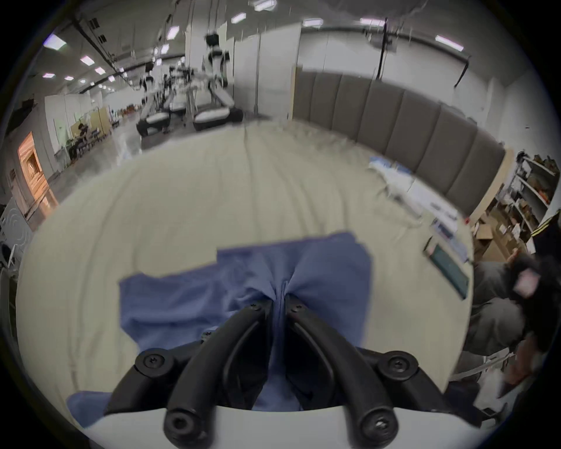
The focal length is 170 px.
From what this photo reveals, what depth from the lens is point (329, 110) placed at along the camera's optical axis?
0.706 metres

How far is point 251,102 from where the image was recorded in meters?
2.778

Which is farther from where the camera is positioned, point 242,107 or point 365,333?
point 242,107

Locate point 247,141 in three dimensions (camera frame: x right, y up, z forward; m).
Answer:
(-0.123, 0.314, 0.568)

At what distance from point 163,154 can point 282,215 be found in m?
0.556

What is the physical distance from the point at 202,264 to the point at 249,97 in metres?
3.736

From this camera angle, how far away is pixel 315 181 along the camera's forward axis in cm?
39.3

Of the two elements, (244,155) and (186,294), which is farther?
(244,155)

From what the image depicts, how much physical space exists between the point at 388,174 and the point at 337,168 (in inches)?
6.88

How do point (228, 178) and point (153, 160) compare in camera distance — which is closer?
point (228, 178)

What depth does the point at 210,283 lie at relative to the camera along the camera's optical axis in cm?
16.8

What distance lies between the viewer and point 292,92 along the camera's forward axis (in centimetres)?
82.0

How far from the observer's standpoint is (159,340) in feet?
0.379

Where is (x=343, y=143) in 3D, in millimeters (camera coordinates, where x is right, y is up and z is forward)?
(277, 361, 641)

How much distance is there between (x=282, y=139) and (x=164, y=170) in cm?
44.5

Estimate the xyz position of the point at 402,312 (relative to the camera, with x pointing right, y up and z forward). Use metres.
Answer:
(0.182, -0.131, 0.182)

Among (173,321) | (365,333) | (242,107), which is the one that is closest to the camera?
(173,321)

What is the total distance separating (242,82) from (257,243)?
13.045 feet

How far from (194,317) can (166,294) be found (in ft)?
0.158

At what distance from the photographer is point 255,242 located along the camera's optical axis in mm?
256

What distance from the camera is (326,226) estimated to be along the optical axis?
29.1cm

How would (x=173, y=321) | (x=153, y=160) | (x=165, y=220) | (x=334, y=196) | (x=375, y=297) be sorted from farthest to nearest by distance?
(x=153, y=160), (x=334, y=196), (x=165, y=220), (x=375, y=297), (x=173, y=321)

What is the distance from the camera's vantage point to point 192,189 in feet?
1.126
